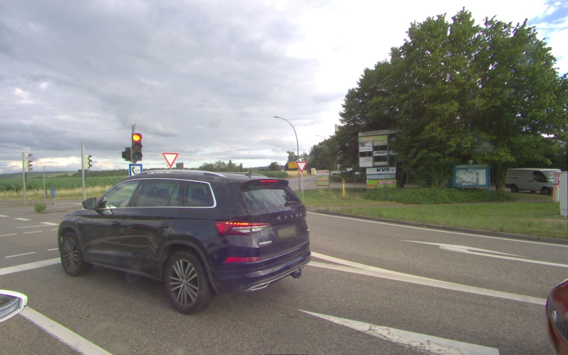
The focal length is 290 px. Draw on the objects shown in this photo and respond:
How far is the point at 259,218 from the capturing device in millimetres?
3208

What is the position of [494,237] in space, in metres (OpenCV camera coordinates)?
(5.86, 1.47, 8.08)

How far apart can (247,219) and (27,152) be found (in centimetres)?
2645

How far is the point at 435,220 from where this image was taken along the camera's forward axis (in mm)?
10397

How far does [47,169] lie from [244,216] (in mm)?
34595

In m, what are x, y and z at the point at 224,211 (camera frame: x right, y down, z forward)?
(-0.64, 0.29, 3.14)

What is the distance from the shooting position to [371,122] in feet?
75.7

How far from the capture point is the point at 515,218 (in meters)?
11.2

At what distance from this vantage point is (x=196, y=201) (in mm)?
3410

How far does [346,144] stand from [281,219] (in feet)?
81.3

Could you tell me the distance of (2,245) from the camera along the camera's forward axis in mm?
7176

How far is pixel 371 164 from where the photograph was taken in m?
25.7

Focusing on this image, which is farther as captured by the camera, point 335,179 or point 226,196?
point 335,179

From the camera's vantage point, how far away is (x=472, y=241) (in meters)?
7.61

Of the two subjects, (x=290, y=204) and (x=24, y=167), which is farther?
(x=24, y=167)

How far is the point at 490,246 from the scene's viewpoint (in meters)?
6.99

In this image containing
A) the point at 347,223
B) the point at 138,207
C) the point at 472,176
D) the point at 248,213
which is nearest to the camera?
the point at 248,213

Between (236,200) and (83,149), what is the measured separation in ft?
61.1

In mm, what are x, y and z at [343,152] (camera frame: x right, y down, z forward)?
(5841, -2918, 28746)

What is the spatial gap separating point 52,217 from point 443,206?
19.4 metres

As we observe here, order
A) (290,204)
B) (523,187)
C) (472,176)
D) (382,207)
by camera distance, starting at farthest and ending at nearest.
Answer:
(523,187), (472,176), (382,207), (290,204)

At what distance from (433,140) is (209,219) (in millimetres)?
20905

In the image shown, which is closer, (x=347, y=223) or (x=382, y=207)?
(x=347, y=223)
